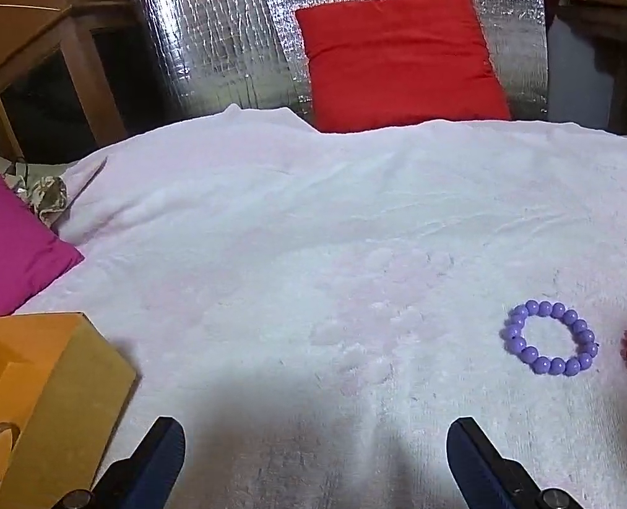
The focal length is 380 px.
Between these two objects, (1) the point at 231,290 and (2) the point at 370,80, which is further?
(2) the point at 370,80

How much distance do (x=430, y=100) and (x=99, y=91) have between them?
716mm

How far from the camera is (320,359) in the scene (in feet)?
0.72

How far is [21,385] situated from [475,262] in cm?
38.5

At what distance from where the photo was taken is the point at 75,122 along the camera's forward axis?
77.1cm

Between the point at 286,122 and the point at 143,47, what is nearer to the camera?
the point at 286,122

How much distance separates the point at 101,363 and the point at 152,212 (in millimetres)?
360

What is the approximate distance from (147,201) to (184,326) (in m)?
0.33

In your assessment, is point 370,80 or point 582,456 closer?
point 582,456

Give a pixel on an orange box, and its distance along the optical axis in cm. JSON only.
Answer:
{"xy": [4, 391], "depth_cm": 24.5}

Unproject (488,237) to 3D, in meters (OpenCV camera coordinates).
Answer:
(0.137, -0.018, 0.279)

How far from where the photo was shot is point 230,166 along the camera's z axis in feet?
1.75

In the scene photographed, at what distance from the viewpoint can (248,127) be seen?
569 mm

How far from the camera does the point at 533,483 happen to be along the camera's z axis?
0.07 metres

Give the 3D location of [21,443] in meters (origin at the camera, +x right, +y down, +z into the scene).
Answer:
(-0.145, 0.085, 0.128)

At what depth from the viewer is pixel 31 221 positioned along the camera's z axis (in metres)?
0.45

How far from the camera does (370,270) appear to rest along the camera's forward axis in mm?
274

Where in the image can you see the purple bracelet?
(550, 338)

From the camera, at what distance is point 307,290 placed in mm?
272
